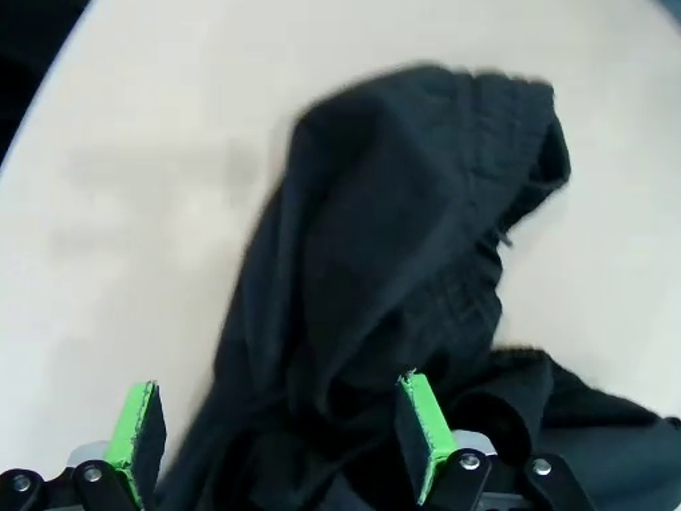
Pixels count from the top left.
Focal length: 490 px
Of the black garment seen at [415, 232] and the spot at pixel [612, 331], the one sitting further away is the spot at pixel [612, 331].
In this image, the depth of the spot at pixel [170, 385] is roughly 0.21 m.
The range from the camera to the spot at pixel [646, 190] is 0.24 m.
